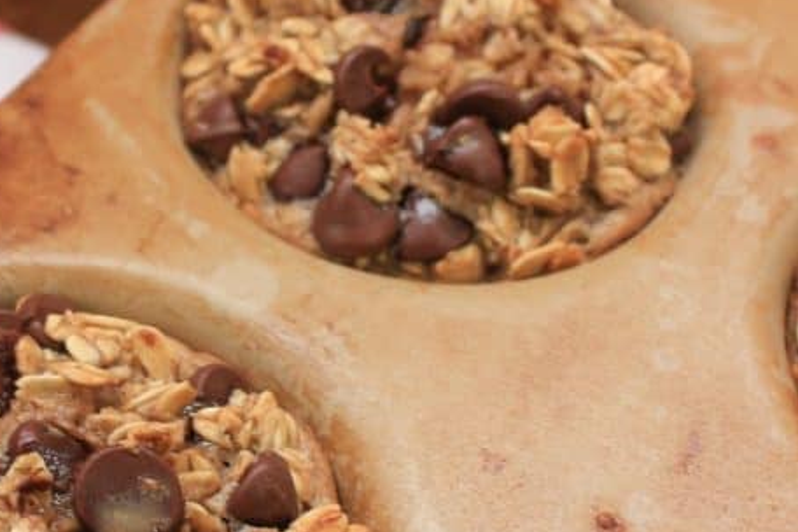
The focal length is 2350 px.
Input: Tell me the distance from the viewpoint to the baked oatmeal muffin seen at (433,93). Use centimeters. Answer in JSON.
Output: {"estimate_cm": 30.3}
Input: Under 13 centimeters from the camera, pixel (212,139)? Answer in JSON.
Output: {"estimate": false}
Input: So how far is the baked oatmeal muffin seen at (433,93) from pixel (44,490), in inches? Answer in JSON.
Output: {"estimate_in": 3.0}
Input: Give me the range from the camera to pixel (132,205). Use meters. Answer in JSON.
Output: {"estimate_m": 0.296}
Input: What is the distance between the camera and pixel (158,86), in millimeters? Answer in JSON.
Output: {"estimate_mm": 311}
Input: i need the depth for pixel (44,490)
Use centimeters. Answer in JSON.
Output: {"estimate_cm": 26.4}
